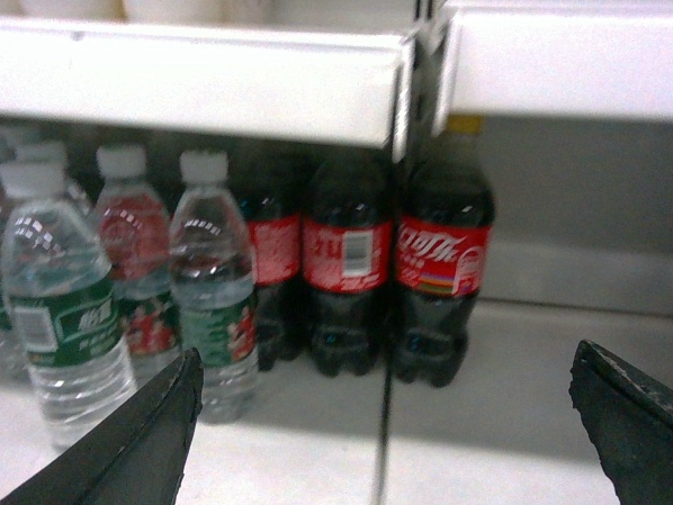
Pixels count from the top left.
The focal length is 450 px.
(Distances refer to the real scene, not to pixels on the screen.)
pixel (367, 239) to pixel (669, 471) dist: 11.6 inches
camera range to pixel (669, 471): 2.8 inches
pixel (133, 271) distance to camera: 13.1 inches
